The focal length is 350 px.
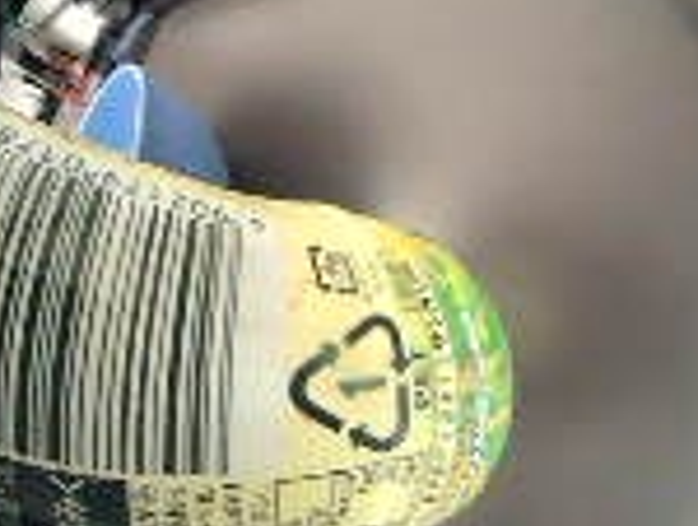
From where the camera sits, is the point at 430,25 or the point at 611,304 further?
the point at 430,25

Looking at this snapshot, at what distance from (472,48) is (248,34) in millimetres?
154

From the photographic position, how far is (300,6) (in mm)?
160

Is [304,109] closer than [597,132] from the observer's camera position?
No

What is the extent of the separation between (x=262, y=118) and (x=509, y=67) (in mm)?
126

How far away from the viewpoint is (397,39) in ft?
0.41

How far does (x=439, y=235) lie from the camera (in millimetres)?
116

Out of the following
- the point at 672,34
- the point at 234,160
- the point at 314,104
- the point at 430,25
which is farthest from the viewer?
the point at 234,160

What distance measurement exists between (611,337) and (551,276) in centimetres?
2.5

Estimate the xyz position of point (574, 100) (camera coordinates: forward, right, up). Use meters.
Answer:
(0.087, 0.071, 0.047)

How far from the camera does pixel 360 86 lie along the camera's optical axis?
0.14 m

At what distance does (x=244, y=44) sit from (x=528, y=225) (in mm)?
199

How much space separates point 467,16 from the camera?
4.18 inches

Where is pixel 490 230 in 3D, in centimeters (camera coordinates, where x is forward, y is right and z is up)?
(10.5, 4.4, 0.8)

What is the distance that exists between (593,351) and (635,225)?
0.04m

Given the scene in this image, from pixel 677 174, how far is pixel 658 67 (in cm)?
3.5

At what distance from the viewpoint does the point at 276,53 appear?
169 mm

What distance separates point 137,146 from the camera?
10.8 cm

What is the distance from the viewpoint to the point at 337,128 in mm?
143

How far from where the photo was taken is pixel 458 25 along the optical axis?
0.357ft

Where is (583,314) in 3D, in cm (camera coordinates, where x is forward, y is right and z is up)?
(8.9, 6.5, -1.9)

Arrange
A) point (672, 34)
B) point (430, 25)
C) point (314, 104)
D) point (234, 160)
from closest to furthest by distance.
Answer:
point (672, 34) < point (430, 25) < point (314, 104) < point (234, 160)
